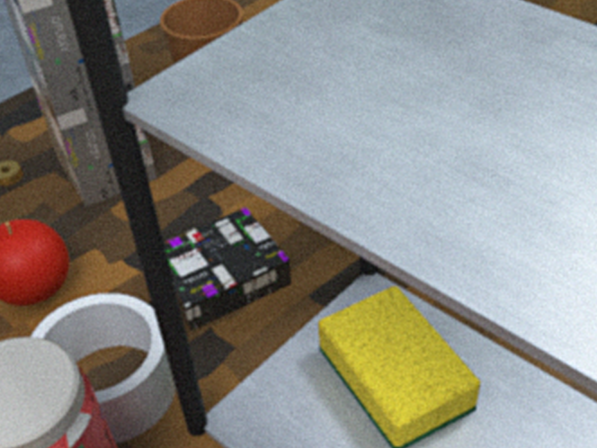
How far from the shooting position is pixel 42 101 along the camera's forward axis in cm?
71.4

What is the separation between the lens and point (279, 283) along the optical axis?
0.644 m

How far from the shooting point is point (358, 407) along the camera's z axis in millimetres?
560

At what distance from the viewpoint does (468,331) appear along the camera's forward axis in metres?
0.601

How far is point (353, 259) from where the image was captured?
26.31 inches

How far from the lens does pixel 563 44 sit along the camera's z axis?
0.394 meters

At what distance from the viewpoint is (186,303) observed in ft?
1.989
